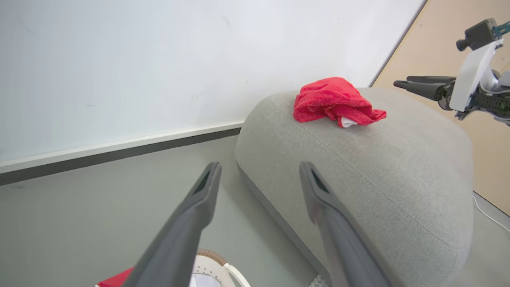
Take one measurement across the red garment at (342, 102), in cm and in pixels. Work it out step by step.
Actual span ≈ 16.1 cm
Edges: (296, 96), (372, 106)
Apparent span = √((372 − 296)² + (106 − 96)²) = 77 px
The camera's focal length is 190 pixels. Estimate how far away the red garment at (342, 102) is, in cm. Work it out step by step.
Depth = focal length × actual span / apparent span = 190 × 16.1 / 77 = 39.7 cm
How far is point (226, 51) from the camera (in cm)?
60.4
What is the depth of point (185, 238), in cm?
6.6
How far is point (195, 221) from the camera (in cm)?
7.5
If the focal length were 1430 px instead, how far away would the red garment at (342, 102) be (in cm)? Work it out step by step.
Depth = focal length × actual span / apparent span = 1430 × 16.1 / 77 = 299.0 cm
